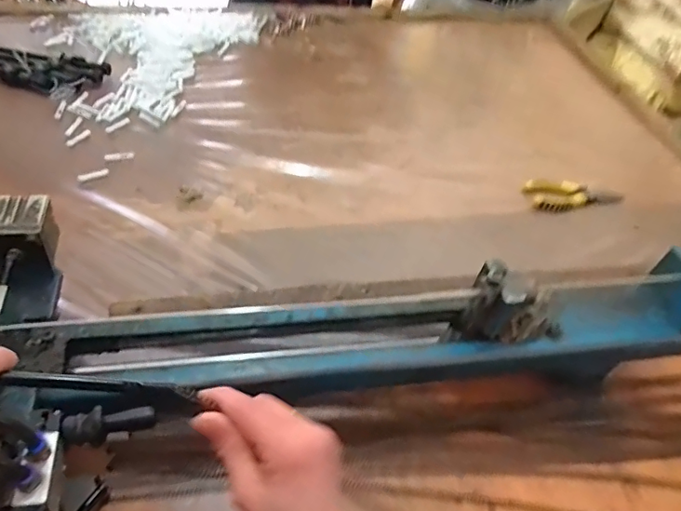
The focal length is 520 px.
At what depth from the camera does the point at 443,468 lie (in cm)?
52.7

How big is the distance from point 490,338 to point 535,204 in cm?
37.6

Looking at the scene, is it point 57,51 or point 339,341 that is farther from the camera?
point 57,51

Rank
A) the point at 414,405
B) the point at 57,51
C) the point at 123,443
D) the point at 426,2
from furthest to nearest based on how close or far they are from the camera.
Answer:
the point at 426,2 → the point at 57,51 → the point at 414,405 → the point at 123,443

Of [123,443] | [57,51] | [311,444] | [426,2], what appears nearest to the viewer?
[311,444]

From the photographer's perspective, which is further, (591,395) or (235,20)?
(235,20)

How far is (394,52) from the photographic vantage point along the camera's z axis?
1.073 m

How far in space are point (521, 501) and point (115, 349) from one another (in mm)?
415

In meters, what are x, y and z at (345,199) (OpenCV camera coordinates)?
(0.005, -0.083, 0.787)

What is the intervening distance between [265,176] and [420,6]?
2.597ft

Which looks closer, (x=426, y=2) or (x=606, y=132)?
(x=606, y=132)

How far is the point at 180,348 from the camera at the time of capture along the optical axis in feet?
1.632

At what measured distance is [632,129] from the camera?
3.284ft

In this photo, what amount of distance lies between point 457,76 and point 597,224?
41.1 centimetres

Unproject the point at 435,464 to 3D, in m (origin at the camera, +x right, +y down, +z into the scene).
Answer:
(0.094, 0.210, 0.529)

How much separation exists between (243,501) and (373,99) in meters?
0.823

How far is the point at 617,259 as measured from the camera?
80.7 centimetres

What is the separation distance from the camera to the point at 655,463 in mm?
568

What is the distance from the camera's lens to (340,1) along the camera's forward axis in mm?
1239

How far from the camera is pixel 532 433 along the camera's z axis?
1.862 feet

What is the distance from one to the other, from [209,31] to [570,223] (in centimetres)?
74.8

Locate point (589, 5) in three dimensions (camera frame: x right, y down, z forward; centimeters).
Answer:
(81.8, -83.1, 184.7)

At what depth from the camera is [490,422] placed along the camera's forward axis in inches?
22.31
